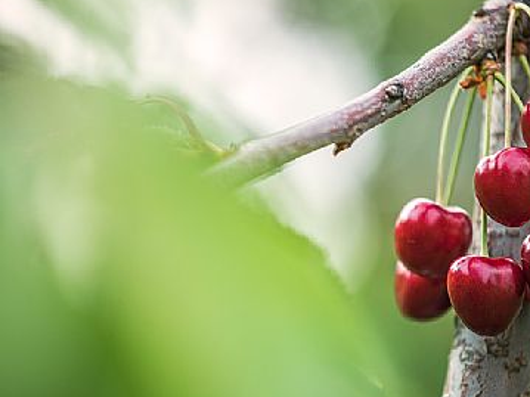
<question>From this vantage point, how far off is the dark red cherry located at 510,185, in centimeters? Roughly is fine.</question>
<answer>Approximately 47 cm</answer>
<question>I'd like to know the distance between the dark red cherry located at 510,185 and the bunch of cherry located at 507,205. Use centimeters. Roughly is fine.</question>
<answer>Approximately 1 cm</answer>
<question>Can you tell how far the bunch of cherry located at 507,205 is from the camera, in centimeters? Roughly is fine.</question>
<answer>Approximately 47 cm</answer>
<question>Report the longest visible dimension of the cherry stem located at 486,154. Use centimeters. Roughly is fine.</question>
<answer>Approximately 6 cm</answer>
